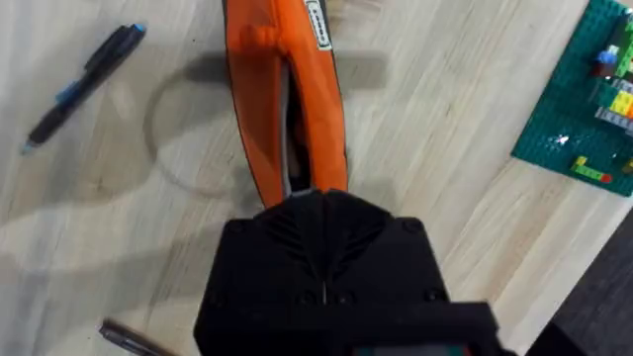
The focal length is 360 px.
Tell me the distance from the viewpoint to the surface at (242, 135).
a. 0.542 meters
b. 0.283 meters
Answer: b
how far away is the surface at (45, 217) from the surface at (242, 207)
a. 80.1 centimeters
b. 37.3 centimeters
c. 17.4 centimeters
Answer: c
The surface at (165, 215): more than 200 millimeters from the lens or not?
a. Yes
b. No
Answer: a
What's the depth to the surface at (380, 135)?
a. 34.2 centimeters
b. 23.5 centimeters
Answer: a
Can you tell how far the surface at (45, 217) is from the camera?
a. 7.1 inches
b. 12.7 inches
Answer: b
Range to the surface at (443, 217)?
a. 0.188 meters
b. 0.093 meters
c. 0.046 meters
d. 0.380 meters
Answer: d
